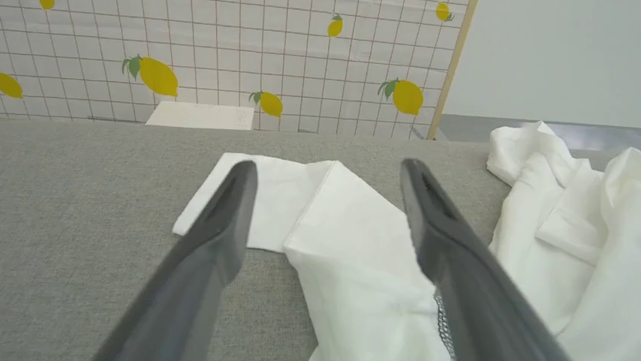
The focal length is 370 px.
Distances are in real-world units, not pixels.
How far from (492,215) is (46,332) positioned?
1.007ft

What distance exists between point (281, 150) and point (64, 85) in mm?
751

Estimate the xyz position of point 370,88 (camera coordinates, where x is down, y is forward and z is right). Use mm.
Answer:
(-226, 892, 120)

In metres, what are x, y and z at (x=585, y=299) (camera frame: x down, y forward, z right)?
(0.074, 0.237, 0.165)

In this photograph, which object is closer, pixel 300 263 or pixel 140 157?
pixel 300 263

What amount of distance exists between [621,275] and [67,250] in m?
0.349

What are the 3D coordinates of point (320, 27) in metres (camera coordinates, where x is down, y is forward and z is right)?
(-0.341, 0.793, -0.003)

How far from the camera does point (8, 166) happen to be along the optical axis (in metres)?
0.289

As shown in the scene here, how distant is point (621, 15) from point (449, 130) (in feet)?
1.915

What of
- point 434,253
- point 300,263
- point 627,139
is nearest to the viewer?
point 434,253

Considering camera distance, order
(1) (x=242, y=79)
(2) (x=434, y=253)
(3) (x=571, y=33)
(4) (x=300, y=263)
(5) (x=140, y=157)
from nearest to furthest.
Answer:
(2) (x=434, y=253) < (4) (x=300, y=263) < (5) (x=140, y=157) < (1) (x=242, y=79) < (3) (x=571, y=33)

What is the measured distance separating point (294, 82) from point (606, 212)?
0.693m

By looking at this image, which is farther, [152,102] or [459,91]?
[459,91]

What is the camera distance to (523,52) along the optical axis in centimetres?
107.2

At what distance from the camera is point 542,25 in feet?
3.362

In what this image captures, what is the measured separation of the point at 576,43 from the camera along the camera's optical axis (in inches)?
42.01

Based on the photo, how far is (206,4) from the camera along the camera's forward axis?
743 mm

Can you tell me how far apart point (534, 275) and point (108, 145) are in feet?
1.184

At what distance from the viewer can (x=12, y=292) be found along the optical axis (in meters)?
0.198

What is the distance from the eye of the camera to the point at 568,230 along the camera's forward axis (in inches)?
11.41

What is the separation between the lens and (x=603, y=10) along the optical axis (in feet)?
3.321

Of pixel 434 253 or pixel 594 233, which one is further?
pixel 594 233

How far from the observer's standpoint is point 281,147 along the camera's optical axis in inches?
14.19
